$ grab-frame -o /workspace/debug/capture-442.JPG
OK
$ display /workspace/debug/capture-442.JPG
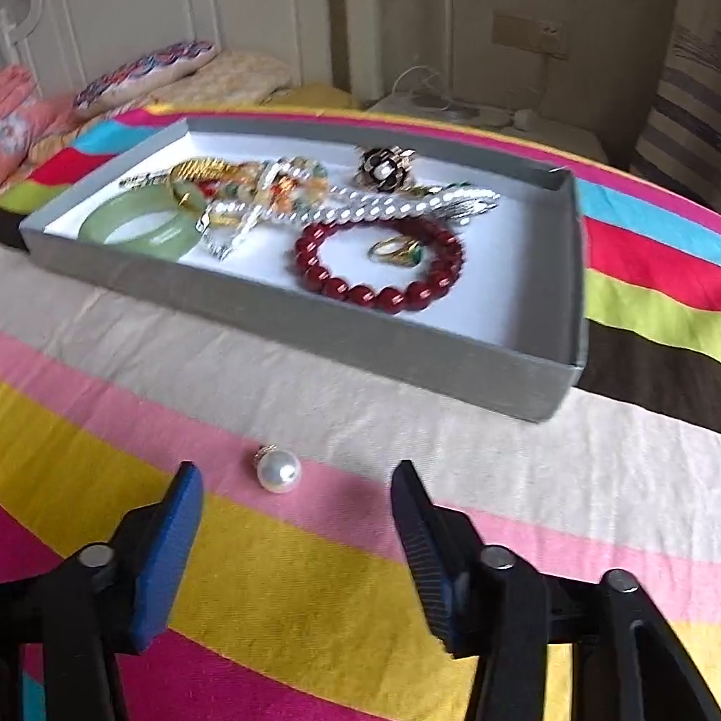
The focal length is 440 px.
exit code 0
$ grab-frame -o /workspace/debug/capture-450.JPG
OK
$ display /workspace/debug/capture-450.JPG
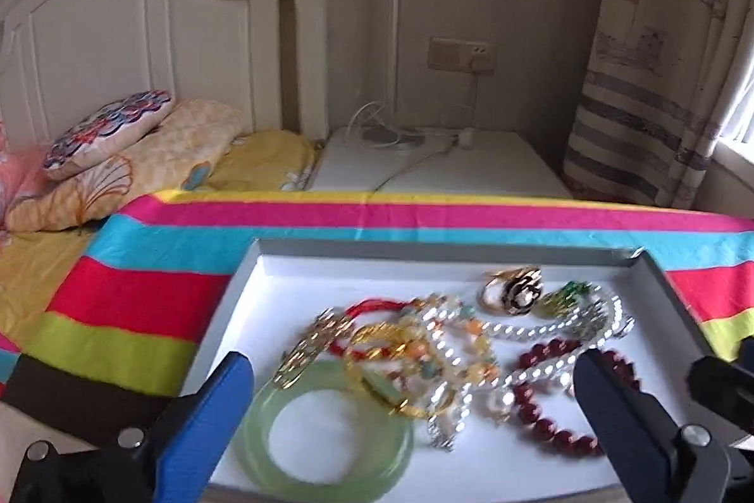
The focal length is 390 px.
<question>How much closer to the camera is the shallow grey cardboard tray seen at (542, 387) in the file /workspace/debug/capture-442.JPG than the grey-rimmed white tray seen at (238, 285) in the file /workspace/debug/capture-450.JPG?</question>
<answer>3.8 in</answer>
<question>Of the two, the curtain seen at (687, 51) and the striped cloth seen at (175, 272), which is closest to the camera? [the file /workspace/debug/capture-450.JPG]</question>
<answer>the striped cloth</answer>
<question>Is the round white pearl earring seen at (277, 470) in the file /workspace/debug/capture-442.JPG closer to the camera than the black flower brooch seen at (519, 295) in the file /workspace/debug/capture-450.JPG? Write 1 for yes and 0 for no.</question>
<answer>1</answer>
